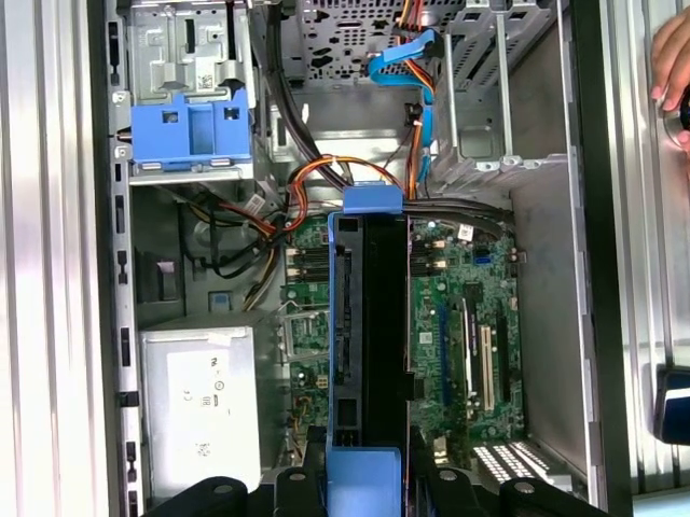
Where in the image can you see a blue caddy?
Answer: column 183, row 129
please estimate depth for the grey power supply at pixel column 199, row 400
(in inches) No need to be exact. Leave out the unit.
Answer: 12
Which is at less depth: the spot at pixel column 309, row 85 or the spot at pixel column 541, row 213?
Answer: spot at pixel column 541, row 213
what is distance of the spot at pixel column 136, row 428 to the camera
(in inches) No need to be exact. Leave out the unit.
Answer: 11
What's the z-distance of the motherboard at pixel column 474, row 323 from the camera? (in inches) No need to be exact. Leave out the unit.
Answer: 15
